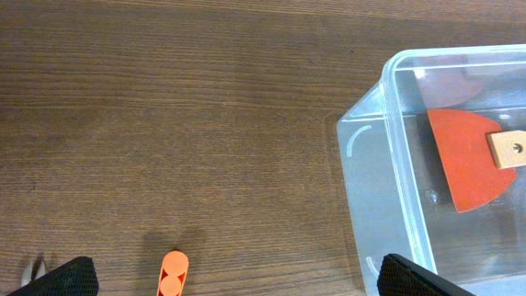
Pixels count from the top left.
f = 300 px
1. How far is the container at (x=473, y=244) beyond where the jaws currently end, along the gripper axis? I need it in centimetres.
14.3 centimetres
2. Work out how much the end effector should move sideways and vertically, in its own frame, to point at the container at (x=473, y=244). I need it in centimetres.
Right 21.5 centimetres, then down 11.3 centimetres
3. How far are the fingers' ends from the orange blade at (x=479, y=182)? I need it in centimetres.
29.0 centimetres
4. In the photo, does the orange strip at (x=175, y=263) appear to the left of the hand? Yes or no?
Yes
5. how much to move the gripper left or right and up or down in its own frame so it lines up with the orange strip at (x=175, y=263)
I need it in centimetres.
Left 4.7 centimetres, then down 8.9 centimetres
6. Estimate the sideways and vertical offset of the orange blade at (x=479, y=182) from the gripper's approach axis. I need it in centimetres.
Right 22.5 centimetres, then down 6.4 centimetres
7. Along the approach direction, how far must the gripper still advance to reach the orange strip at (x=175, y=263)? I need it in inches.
3.7 inches
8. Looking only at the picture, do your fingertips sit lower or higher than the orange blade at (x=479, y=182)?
Lower
